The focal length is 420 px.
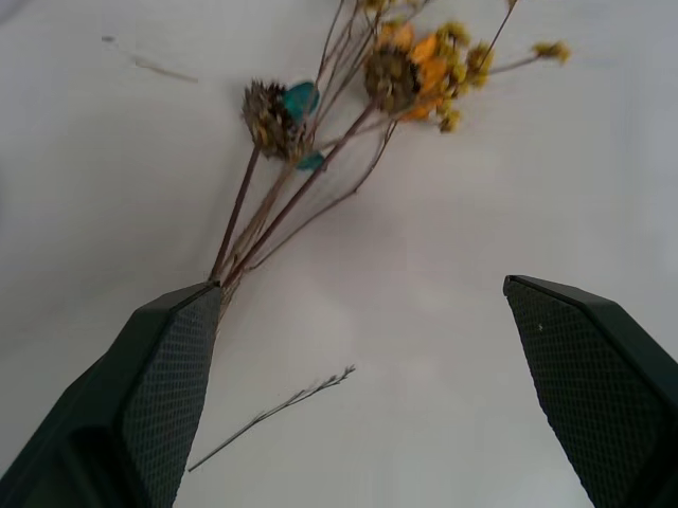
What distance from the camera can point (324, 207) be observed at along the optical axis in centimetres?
17.4

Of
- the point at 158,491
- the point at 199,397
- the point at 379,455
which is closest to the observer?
the point at 158,491

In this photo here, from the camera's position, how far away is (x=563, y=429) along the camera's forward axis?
0.079 m

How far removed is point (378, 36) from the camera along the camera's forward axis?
178 mm

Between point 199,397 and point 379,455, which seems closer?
point 199,397

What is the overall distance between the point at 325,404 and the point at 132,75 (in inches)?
6.26

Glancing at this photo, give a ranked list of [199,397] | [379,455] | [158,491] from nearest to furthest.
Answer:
[158,491], [199,397], [379,455]

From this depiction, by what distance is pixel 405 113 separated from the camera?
17.5 centimetres

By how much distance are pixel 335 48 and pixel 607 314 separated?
0.158 meters

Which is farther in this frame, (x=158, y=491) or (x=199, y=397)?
(x=199, y=397)

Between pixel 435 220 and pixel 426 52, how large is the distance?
2.67 inches

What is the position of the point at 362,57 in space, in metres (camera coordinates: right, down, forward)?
(0.013, -0.084, 0.182)

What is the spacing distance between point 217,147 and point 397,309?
3.95 inches

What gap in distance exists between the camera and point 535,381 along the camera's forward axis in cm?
9.1

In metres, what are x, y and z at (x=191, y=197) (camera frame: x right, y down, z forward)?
(-0.058, -0.022, 0.170)

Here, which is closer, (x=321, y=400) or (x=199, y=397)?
(x=199, y=397)

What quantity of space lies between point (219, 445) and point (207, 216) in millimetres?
87

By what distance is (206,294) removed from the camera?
3.67 inches

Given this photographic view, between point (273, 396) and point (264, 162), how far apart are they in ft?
0.308

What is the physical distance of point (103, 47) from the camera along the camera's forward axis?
17.9 centimetres

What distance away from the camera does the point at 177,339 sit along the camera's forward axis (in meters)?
0.075

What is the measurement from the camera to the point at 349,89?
18.3 centimetres

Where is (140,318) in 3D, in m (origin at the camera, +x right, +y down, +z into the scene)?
(-0.035, 0.012, 0.075)
